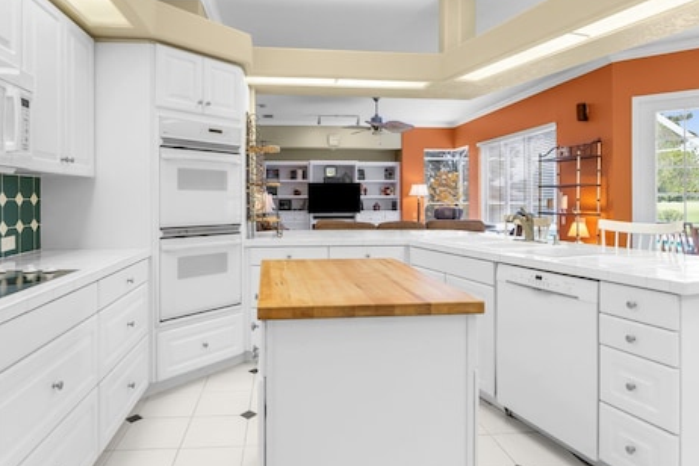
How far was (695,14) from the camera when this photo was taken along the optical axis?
2.70 metres

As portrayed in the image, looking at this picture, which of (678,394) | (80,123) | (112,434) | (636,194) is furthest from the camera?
(636,194)

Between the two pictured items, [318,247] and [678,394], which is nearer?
[678,394]

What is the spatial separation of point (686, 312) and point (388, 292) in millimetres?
1147

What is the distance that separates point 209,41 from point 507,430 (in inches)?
119

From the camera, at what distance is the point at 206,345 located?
10.3 feet

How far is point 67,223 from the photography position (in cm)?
276

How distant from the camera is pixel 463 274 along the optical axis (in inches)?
115

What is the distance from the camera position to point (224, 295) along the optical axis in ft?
10.8

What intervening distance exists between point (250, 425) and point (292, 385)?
144cm

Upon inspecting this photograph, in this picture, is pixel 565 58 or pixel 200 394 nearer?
pixel 200 394

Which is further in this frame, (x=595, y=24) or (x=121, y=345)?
(x=595, y=24)

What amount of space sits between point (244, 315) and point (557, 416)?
2176mm

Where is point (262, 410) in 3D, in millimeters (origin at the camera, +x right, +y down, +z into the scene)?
(-250, 502, 1277)

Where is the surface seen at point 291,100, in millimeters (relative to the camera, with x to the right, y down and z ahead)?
(-992, -2207, 7503)

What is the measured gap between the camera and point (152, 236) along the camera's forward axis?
284 cm

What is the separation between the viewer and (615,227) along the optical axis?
9.75ft

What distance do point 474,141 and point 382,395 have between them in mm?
8380

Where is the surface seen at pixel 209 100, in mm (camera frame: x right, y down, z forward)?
(-985, -925, 3107)

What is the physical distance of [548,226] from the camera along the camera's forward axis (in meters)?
3.09

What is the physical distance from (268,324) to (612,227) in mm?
2579

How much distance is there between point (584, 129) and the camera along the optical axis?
5.79 m

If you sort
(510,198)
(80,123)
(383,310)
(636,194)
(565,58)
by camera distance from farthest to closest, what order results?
(510,198), (636,194), (565,58), (80,123), (383,310)
